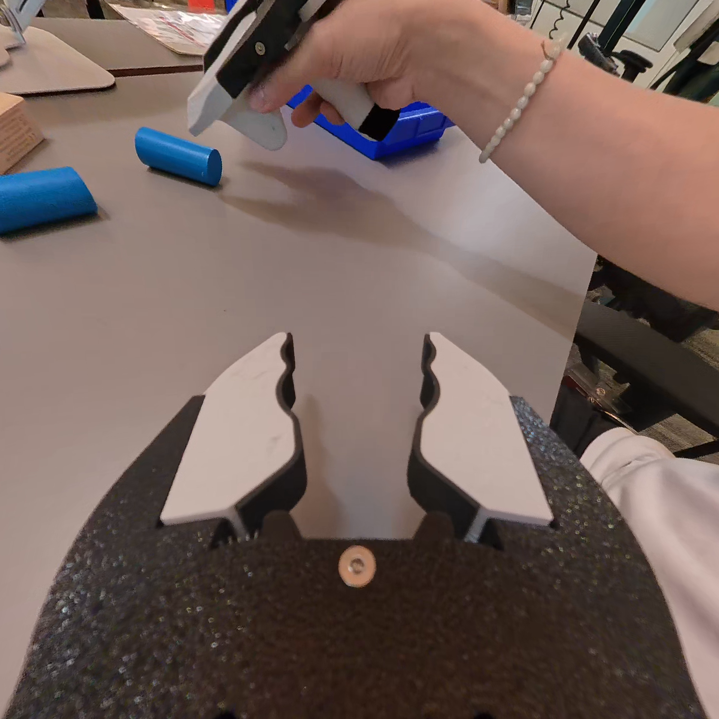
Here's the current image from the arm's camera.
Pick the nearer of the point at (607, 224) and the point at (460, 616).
The point at (460, 616), it seems.
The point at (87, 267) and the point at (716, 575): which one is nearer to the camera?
The closer one is the point at (716, 575).
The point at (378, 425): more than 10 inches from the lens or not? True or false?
false
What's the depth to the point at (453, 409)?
Depth: 3.4 inches.
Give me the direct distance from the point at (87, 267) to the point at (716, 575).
It comes to 15.9 inches.
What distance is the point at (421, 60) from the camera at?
About 8.1 inches.
